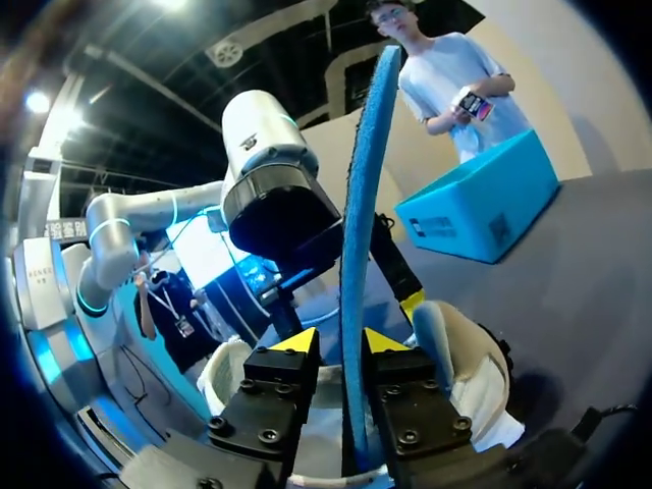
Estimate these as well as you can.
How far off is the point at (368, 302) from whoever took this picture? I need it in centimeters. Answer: approximately 49.5 centimeters
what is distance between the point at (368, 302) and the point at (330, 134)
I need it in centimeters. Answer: approximately 180.1 centimeters
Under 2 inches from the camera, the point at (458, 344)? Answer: no
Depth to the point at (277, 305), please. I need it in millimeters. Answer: approximately 182 millimeters
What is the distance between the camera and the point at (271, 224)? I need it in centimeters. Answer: approximately 13.7 centimeters
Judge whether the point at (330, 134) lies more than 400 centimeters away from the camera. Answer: no
